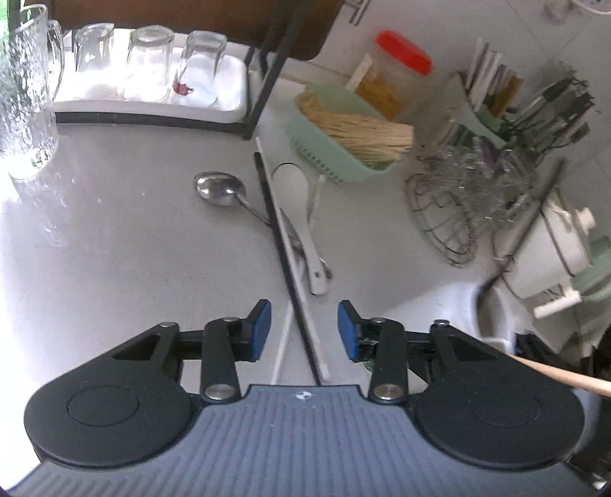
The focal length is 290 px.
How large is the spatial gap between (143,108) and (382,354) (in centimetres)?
32.8

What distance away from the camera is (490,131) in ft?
1.36

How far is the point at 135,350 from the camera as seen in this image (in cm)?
7.4

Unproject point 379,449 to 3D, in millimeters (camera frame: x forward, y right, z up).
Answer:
(39, 13, -37)

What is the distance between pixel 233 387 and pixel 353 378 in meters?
0.23

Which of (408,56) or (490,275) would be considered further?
(490,275)

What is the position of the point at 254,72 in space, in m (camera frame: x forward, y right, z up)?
(0.412, -0.084, 0.277)

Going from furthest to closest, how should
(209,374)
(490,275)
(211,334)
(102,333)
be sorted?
(490,275) > (102,333) > (211,334) > (209,374)

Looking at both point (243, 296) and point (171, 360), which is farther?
point (243, 296)

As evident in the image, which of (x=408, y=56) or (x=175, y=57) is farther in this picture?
(x=408, y=56)

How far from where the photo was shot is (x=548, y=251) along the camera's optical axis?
0.37m

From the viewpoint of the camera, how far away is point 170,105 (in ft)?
0.89

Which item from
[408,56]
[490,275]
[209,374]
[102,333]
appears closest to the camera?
[209,374]

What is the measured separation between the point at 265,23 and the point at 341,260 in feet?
0.98

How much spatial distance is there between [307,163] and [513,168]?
362 mm

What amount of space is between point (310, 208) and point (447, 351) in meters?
0.26

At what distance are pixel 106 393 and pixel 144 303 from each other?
0.589 feet

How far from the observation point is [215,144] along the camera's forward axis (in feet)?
1.01

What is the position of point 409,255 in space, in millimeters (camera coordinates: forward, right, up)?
(362, 139, -20)

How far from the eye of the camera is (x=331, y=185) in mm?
356

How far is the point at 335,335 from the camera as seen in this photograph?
0.27m

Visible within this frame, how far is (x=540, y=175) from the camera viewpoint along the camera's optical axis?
0.76m

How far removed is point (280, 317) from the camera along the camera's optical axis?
9.85 inches
